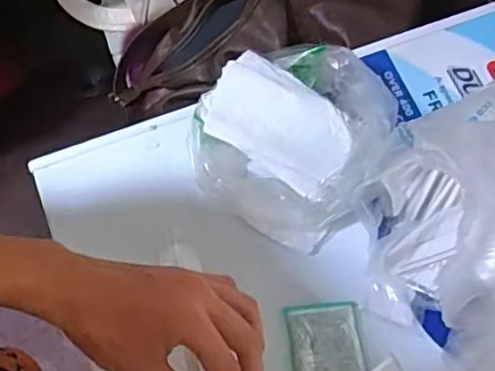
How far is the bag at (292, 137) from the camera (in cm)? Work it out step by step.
Endpoints: (346, 48), (259, 232)
True span: about 18.1 cm
Span in pixels = sqrt((346 - 259)^2 + (232 - 48)^2) = 204 px
Focal length: about 610 px
Distance from the camera = focal length * true span / span in pixels = 610 * 18.1 / 204 = 54.1 cm
